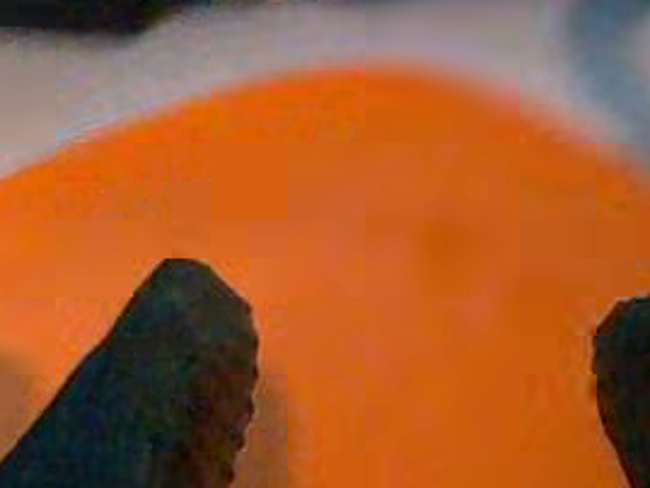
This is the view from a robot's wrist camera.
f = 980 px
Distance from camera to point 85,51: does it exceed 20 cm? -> yes
